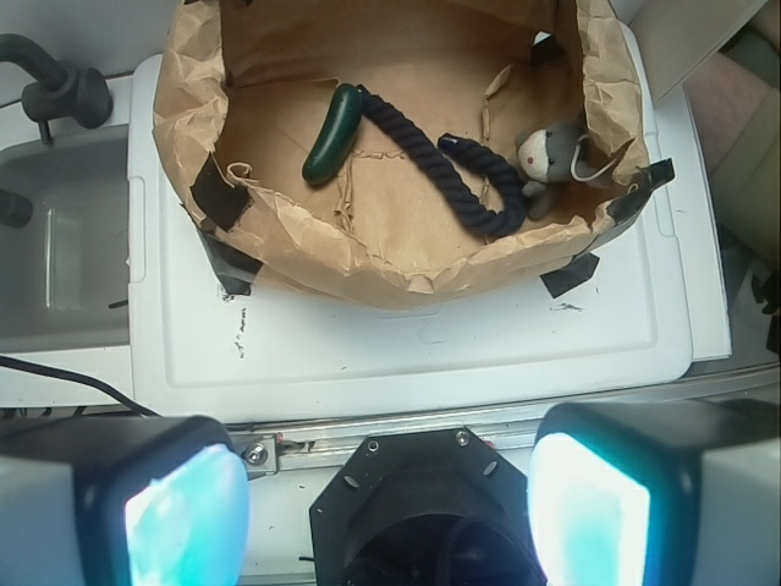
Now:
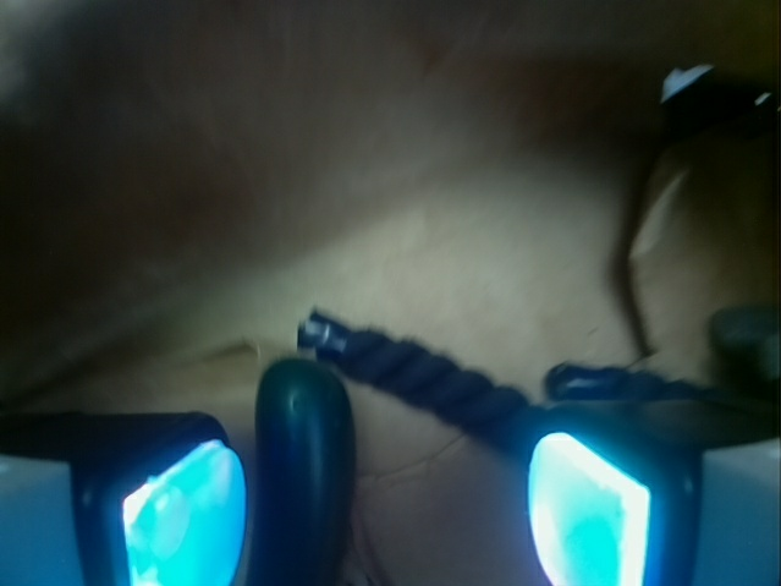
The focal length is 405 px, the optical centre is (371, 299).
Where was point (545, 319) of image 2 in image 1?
[448, 120]
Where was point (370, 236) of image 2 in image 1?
[391, 68]
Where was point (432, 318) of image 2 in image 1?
[403, 104]
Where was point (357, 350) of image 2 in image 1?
[370, 101]
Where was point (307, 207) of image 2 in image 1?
[370, 47]
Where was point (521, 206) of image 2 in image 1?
[455, 75]
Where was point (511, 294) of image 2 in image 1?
[438, 106]
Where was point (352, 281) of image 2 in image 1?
[378, 82]
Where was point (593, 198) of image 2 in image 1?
[487, 82]
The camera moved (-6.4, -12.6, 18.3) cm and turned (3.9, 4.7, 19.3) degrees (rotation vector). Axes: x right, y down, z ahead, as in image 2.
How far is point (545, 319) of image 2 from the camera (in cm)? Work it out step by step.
Same point in image 1: (448, 120)
Lens distortion: small
Corrected for the turn = (448, 120) rotated by (-3.9, -4.7, -19.3) degrees = (356, 143)
Parallax in x = 356 - 545 = -189 px
Pixels from centre = 356 - 371 = -15 px
Depth = (focal length * move right - pixels from centre * move ahead) / parallax = (405 * (-6.4) - (-15) * 18.3) / (-189) = (-2592 - (-274.5)) / (-189) = -2317.5 / (-189) = 12.3 cm
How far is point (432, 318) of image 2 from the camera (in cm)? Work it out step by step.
Same point in image 1: (403, 104)
Lens distortion: small
Corrected for the turn = (403, 104) rotated by (-3.9, -4.7, -19.3) degrees = (310, 142)
Parallax in y = 142 - 318 = -176 px
Pixels from centre = 142 - 299 = -157 px
Depth = (focal length * move down - pixels from centre * move ahead) / parallax = (405 * (-12.6) - (-157) * 18.3) / (-176) = (-5103 - (-2873.1)) / (-176) = -2229.9 / (-176) = 12.7 cm
